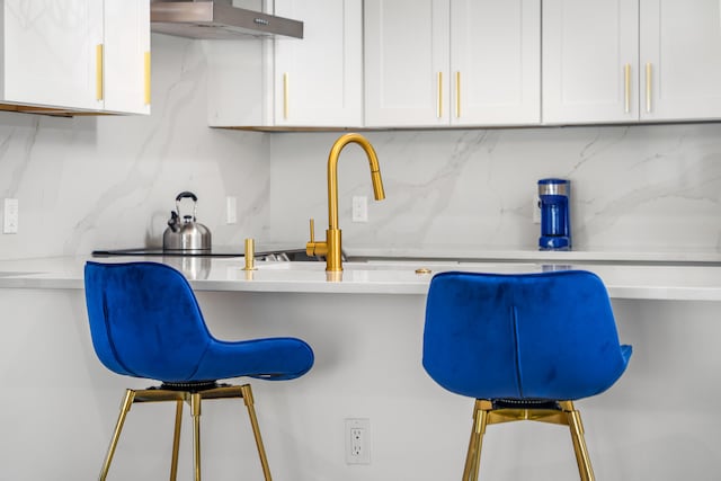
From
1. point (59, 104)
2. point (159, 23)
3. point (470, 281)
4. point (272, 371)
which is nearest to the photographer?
point (470, 281)

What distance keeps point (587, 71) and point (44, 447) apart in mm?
2654

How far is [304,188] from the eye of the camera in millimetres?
5055

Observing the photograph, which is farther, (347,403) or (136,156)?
(136,156)

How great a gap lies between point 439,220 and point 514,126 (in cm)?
60

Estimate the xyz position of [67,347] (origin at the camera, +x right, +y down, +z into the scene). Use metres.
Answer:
(-0.86, 0.31, 2.97)

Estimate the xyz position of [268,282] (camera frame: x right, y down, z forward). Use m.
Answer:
(-0.23, 0.11, 2.58)

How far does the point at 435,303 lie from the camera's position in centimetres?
214

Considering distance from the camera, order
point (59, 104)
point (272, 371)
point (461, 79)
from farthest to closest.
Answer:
1. point (461, 79)
2. point (59, 104)
3. point (272, 371)

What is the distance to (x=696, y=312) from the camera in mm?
2535

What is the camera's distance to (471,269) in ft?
9.01

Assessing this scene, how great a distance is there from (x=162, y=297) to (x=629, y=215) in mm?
2809

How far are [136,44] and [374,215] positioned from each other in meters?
1.80

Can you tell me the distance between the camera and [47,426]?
9.87 ft

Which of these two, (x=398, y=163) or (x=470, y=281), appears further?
(x=398, y=163)

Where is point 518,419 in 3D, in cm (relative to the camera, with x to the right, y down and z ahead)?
(34, 39, 221)

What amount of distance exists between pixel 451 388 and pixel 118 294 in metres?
0.84

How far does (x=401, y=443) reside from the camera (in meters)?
2.77

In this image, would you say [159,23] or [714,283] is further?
[159,23]

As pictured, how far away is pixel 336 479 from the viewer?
2.82 meters

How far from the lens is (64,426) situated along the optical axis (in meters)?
3.00

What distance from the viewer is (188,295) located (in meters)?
2.39

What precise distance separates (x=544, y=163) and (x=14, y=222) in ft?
8.00
